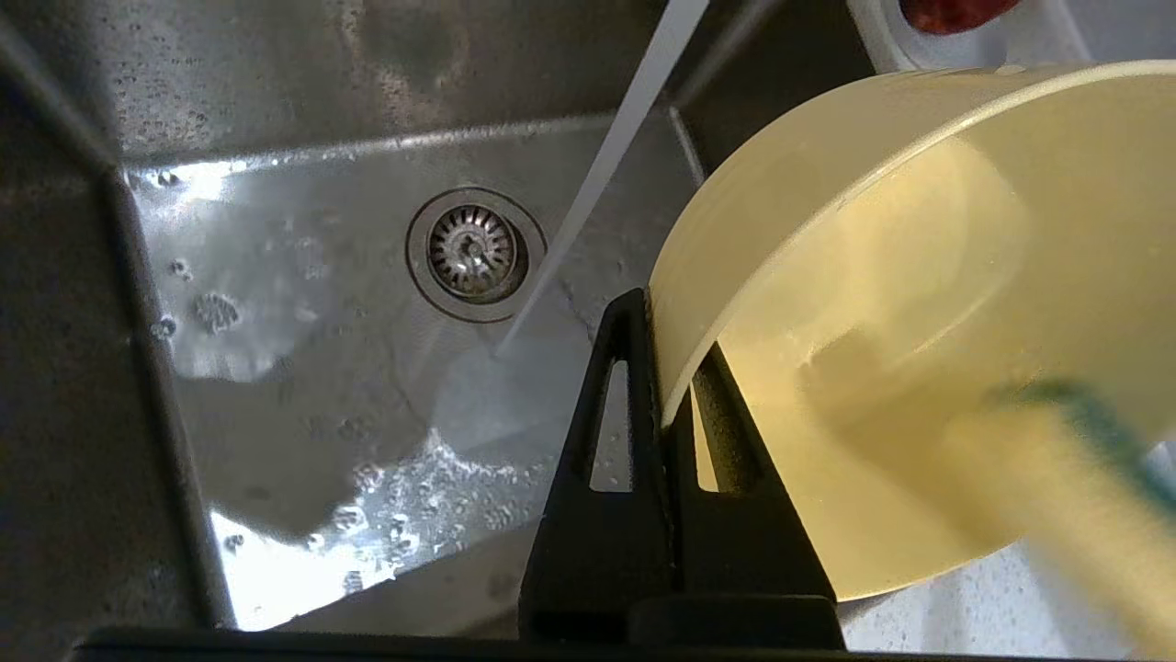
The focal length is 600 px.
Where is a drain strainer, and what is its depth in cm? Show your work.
Pixel: (475, 246)
Opposite edges: (443, 312), (498, 194)
Span in the image = √((498 - 443)² + (312 - 194)²) = 130 px
Real span ≈ 11.6 cm
Distance = focal length × real span / span in the image = 600 × 11.6 / 130 = 53.5 cm
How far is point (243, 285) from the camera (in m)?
0.440
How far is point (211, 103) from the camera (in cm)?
39.4
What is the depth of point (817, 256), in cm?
15.5
